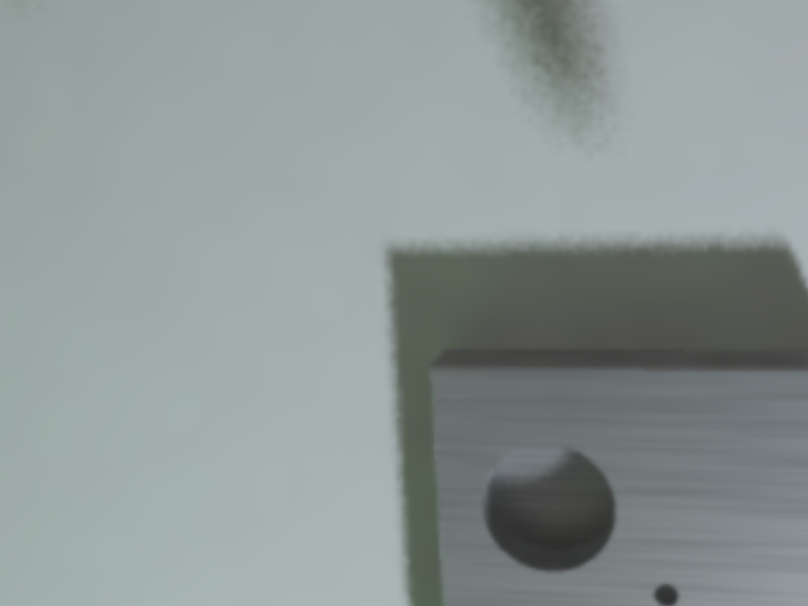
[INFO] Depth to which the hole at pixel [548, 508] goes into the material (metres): 0.01
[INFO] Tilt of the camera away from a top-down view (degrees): 20
